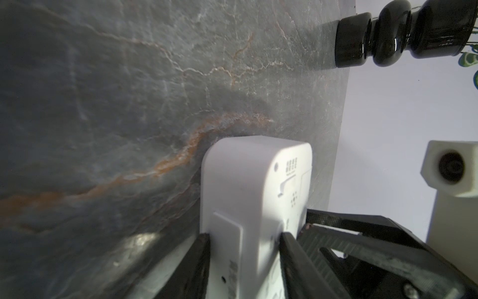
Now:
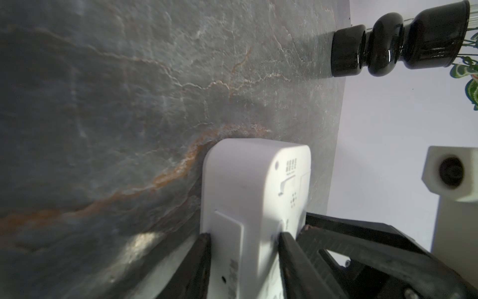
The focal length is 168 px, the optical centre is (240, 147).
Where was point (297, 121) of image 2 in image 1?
[300, 112]
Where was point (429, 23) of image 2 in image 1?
[438, 9]
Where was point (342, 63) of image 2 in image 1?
[346, 53]
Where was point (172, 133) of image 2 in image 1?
[174, 119]
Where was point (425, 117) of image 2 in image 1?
[431, 109]
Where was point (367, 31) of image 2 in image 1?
[372, 19]
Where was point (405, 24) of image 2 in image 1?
[412, 11]
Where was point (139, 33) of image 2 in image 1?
[138, 14]
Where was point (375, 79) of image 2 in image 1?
[380, 70]
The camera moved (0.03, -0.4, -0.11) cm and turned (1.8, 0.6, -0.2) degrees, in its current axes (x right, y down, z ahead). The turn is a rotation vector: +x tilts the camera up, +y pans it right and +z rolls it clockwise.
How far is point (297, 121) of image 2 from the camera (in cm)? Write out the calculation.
Match in image 1: (300, 112)
Lens distortion: small
With the camera's turn undone = (300, 112) rotated by (-1.8, -0.6, 0.2) degrees = (298, 118)
Disparity in y = 118 - 121 = -3 px, too small to triangulate
Depth ≈ 23.4 cm
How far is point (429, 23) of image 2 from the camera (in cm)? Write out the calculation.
Match in image 1: (438, 9)
Lens distortion: small, but non-square pixels can throw off triangulation
Depth ≈ 27.2 cm
